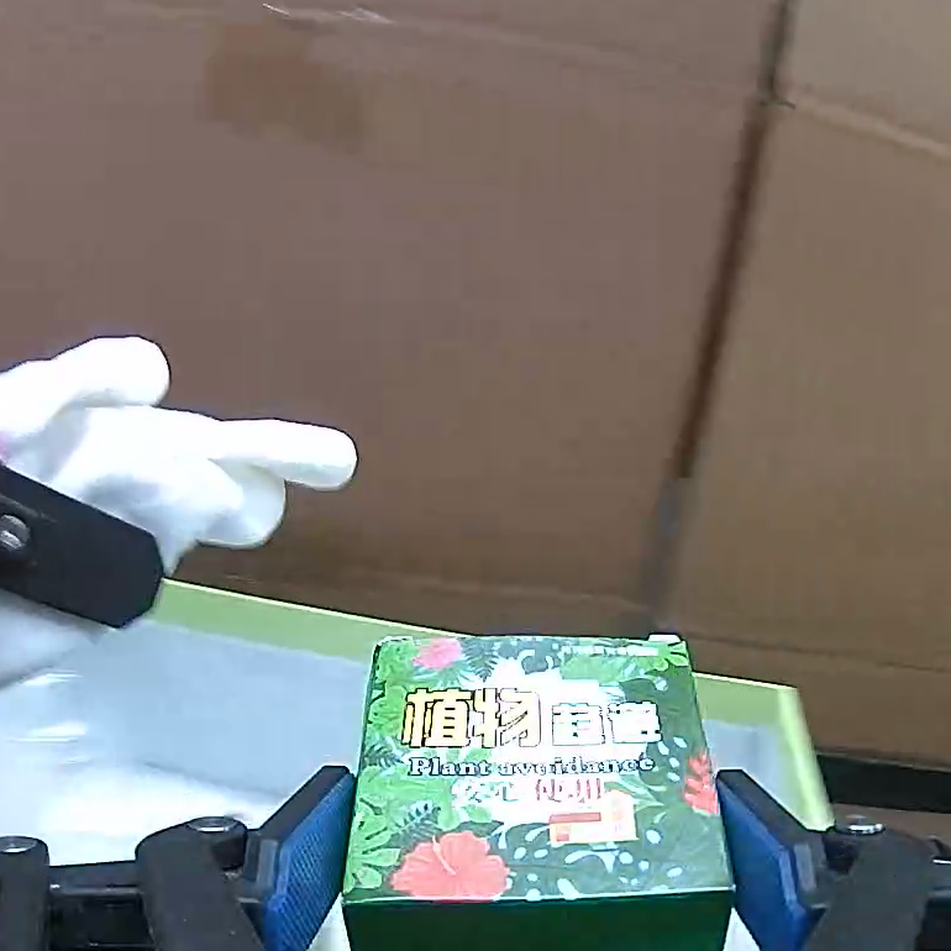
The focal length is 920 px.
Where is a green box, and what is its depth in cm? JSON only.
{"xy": [535, 797], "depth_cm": 12.8}
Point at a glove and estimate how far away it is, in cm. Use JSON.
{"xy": [96, 457], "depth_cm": 15.8}
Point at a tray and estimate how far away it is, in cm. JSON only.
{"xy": [770, 729], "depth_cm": 32.5}
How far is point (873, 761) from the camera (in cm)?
42.5
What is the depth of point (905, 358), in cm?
34.5
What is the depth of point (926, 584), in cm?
38.6
